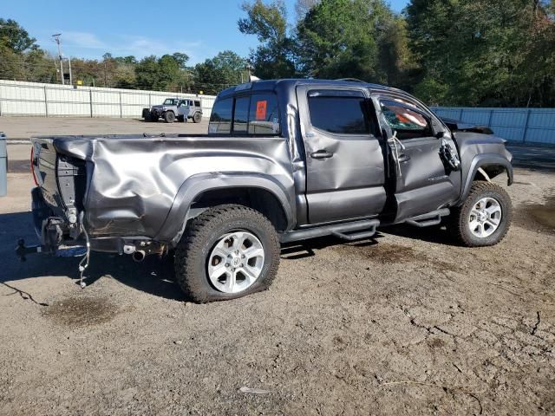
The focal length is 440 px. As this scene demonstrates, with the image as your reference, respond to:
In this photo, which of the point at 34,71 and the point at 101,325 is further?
the point at 34,71

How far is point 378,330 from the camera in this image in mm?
3309

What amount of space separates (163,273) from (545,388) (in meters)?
3.36

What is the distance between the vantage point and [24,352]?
118 inches

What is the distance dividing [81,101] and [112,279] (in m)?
40.2

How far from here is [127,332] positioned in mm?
3273

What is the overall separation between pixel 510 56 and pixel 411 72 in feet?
51.2

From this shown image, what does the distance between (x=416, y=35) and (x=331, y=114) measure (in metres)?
43.4

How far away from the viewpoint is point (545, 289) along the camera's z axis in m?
4.16

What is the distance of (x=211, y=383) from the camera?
2.66 meters

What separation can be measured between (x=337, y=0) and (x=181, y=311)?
59.2 metres

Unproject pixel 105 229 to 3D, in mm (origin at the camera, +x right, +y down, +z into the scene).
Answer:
(-1299, 160, 3297)

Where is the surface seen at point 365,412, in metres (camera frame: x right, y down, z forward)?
(0.49, 1.13, 2.41)

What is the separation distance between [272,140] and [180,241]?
119 cm

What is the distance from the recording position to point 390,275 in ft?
14.6

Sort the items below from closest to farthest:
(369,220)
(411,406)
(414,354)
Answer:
(411,406), (414,354), (369,220)

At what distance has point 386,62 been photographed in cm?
5044

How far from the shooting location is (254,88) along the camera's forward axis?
4574mm

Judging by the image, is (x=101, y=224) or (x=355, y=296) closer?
(x=101, y=224)

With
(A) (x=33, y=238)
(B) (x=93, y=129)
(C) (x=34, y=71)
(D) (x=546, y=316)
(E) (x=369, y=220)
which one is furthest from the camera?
(C) (x=34, y=71)

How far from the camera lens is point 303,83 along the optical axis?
13.6 ft

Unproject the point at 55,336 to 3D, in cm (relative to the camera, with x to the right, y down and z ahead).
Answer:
(-162, 94, 320)

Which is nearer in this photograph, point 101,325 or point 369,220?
point 101,325
